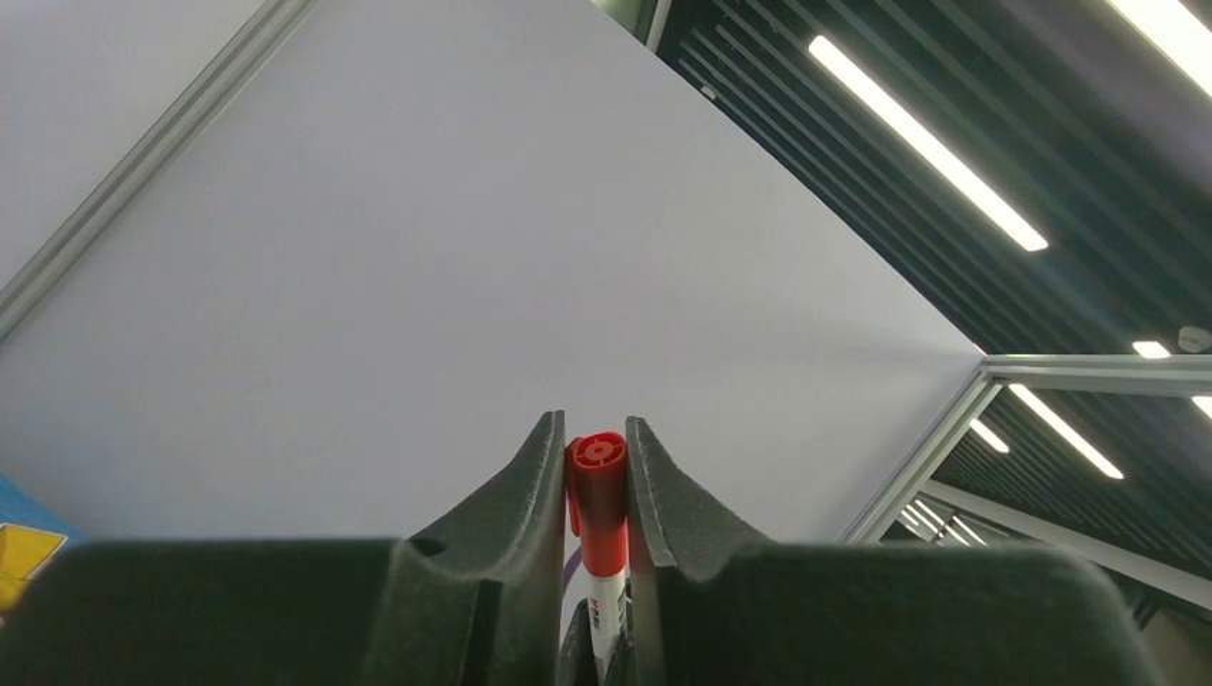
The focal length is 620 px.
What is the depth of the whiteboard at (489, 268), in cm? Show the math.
Actual size ≈ 107.8 cm
Edge pixels: (82, 265), (894, 272)
Apparent size = √((894 - 82)² + (272 - 265)²) = 812 px
Depth = focal length × actual size / apparent size = 620 × 107.8 / 812 = 82.3 cm
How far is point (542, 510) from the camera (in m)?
0.087
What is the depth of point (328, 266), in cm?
80.4
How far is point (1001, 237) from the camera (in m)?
2.537
